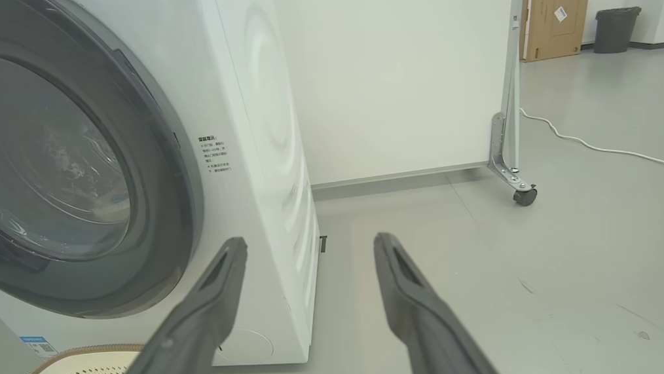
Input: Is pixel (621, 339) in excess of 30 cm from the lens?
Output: yes
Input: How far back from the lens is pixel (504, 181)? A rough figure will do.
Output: 105 cm
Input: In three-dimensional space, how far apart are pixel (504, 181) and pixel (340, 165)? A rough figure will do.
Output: 52 cm
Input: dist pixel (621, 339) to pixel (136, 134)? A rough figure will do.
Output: 84 cm
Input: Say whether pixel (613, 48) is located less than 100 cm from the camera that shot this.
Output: no
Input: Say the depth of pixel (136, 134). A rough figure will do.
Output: 35 cm
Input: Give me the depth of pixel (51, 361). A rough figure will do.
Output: 51 cm
